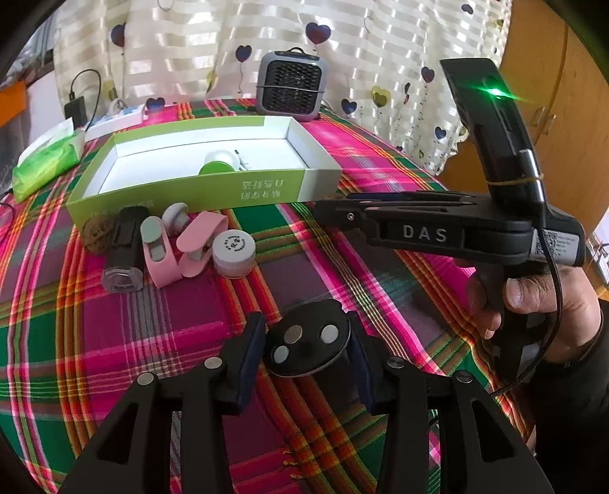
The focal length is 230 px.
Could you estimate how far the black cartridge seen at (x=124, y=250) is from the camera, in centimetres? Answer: About 11.5 cm
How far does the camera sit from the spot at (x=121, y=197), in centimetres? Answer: About 13.0 cm
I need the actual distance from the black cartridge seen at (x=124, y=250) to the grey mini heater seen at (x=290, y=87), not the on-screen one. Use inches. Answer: About 14.2 in
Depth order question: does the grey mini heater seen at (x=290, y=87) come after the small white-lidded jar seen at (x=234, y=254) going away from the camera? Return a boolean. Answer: True
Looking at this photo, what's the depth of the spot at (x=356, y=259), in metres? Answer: About 0.176 m
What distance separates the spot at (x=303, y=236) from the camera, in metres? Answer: About 0.180 m
